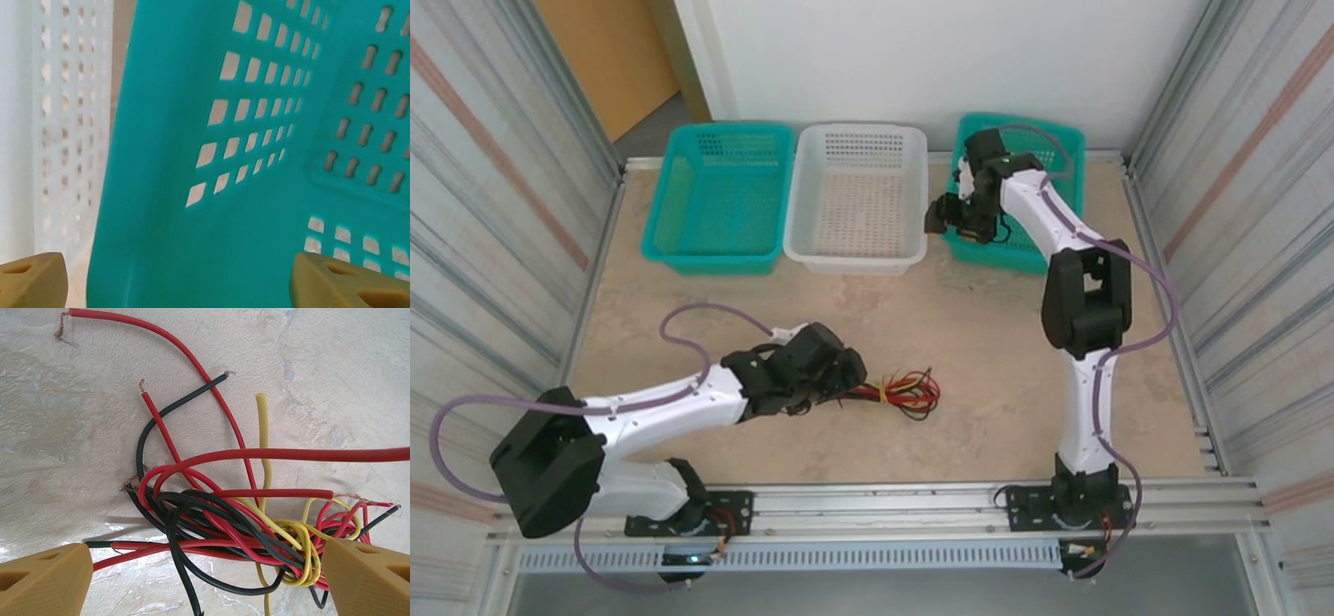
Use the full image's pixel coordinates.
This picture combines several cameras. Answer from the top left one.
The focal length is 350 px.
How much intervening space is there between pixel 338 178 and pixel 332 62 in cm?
5.1

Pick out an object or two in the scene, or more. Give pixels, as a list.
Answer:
- teal basket [161, 199]

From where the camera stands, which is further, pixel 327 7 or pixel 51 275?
pixel 327 7

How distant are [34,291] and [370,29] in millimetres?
146

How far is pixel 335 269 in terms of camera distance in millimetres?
85

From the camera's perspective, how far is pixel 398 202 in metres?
0.15

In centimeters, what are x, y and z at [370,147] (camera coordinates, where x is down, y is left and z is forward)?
(-0.3, -7.0, 15.4)

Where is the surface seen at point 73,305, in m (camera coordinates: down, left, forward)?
(0.101, 0.089, 0.228)

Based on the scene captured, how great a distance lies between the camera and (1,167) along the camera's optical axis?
7.9 cm

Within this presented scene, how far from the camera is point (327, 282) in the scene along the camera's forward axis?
0.08 metres

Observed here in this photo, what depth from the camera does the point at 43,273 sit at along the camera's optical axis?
0.08m

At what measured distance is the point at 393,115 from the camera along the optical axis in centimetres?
14.6

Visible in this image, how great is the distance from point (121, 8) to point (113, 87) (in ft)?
0.13

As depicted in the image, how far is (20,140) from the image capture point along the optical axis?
0.253 ft

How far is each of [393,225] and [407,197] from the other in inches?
0.53

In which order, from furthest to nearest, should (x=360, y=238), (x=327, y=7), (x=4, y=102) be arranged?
(x=360, y=238)
(x=327, y=7)
(x=4, y=102)

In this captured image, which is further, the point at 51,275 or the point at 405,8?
the point at 405,8

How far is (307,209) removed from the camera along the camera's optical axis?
6.37 inches
